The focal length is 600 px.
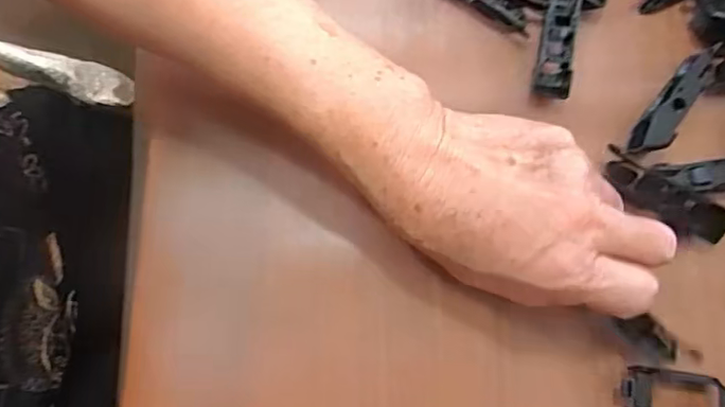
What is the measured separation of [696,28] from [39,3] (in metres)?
0.518

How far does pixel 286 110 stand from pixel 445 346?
142mm

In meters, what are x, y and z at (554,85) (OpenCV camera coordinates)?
(0.102, -0.063, 0.324)

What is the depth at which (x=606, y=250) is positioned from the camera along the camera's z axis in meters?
0.254

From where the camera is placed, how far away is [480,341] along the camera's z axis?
0.305 metres

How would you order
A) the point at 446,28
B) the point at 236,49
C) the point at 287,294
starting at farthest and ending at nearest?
the point at 446,28, the point at 287,294, the point at 236,49

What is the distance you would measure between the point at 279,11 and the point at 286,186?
0.098 metres

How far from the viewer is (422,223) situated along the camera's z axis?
25.8cm

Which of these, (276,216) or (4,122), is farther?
(4,122)

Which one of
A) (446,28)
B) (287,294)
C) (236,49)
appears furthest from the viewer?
(446,28)

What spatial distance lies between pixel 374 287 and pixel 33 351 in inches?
8.21

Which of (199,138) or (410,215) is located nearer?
(410,215)

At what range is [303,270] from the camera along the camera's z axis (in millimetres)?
307

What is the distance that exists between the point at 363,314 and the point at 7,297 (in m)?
0.203

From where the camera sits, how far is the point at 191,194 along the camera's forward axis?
309 mm

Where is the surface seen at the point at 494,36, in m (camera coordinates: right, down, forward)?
(0.074, -0.094, 0.338)

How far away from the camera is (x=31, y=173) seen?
39.1 cm

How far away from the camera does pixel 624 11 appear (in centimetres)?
34.4

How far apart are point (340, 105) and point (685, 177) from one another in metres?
0.188

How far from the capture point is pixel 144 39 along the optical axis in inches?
9.92

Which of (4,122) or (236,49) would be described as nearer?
(236,49)

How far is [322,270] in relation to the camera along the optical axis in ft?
1.009

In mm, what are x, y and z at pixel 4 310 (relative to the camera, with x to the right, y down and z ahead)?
(-201, 60, 328)
